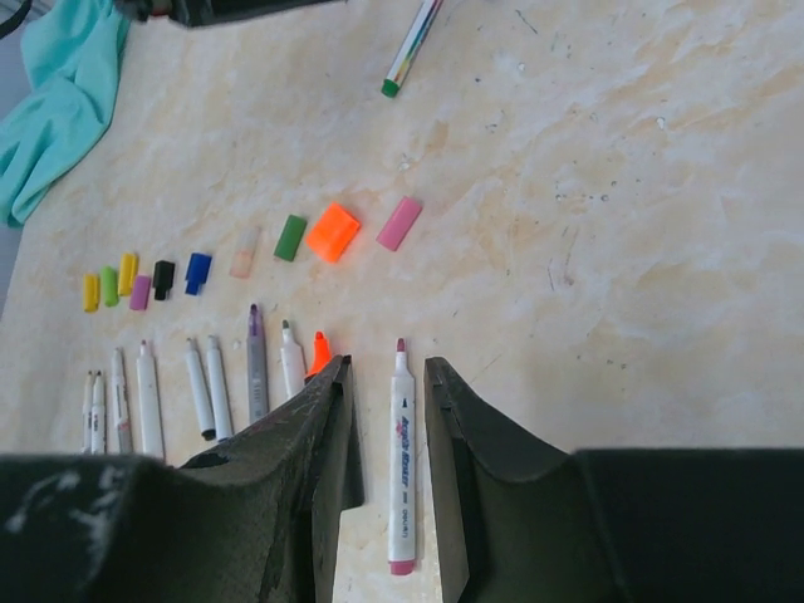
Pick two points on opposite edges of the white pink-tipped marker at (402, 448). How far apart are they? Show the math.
Real size: about 11.2 cm
Opposite edges: (402, 339), (402, 574)
Size in the image = 574 - 339 = 235 px
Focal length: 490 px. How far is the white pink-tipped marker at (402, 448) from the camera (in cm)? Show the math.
Distance = focal length * real size / size in the image = 490 * 11.2 / 235 = 23.4 cm
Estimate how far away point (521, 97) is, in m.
0.259
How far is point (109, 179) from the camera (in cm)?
54.9
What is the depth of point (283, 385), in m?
0.312
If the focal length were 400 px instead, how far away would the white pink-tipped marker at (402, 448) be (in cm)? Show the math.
Distance = focal length * real size / size in the image = 400 * 11.2 / 235 = 19.1 cm
